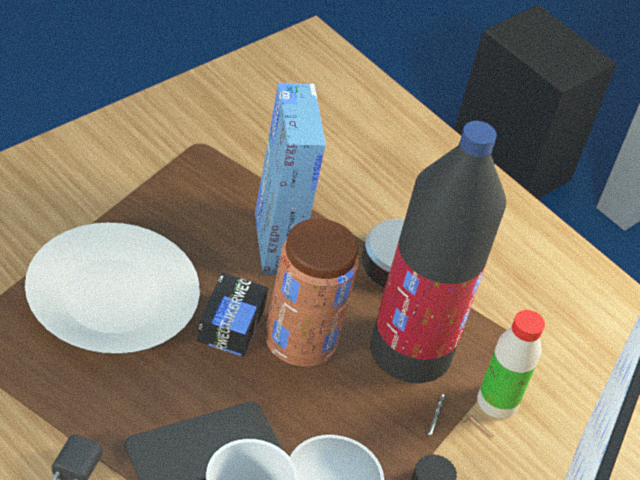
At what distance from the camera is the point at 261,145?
67.60 inches

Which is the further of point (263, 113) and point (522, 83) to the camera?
point (522, 83)

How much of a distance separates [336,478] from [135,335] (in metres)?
0.253

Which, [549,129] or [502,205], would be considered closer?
[502,205]

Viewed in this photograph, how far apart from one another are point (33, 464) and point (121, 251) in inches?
10.93

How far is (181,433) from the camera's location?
4.617 feet

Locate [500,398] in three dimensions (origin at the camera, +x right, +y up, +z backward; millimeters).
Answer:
(181, -159, -1469)

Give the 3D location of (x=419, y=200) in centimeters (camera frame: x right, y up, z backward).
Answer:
(9.2, 3.6, -135.2)

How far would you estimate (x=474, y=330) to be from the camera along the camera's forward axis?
156.8 cm

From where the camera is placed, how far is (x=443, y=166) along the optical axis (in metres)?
1.337

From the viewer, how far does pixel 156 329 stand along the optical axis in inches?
58.51

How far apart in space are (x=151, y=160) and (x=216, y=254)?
159 mm

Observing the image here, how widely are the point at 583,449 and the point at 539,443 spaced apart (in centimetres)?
28.7

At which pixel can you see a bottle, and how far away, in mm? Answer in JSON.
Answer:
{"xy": [439, 259], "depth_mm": 1372}

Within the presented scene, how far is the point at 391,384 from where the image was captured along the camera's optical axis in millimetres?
1499

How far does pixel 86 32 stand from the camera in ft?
10.460

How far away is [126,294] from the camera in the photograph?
1.521m

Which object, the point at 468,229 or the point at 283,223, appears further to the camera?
the point at 283,223

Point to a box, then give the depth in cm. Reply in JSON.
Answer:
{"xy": [288, 169], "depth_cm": 146.2}
